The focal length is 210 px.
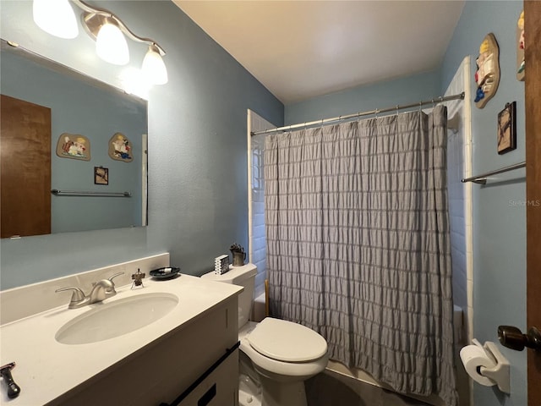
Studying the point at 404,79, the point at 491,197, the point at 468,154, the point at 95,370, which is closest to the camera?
the point at 95,370

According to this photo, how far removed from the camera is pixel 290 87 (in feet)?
7.30

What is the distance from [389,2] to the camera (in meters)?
1.27

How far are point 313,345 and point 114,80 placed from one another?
1.72 meters

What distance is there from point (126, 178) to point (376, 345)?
1.86 meters

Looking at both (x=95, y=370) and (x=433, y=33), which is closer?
(x=95, y=370)

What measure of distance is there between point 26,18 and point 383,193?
187 cm

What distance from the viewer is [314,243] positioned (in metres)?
1.66

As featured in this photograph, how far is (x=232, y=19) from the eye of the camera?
4.56ft

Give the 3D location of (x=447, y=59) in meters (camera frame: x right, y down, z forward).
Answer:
(1.37, -1.11, 1.64)

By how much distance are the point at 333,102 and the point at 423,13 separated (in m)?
1.03

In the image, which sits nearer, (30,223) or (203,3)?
(30,223)

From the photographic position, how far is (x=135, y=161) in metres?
1.08

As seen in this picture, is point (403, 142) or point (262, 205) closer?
point (403, 142)

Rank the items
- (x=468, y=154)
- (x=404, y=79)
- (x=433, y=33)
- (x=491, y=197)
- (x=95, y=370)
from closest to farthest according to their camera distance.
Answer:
(x=95, y=370)
(x=491, y=197)
(x=468, y=154)
(x=433, y=33)
(x=404, y=79)

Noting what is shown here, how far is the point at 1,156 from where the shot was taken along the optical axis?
2.31 ft

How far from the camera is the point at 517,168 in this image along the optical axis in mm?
726

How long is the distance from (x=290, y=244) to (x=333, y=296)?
0.50m

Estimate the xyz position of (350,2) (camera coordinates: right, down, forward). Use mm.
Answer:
(479, -1198, 1270)

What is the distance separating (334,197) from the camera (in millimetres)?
1585

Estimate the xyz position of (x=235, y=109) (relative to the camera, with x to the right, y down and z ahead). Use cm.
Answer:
(-30, -80, 181)

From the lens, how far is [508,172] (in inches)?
32.0

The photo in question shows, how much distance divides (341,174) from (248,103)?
1102 mm
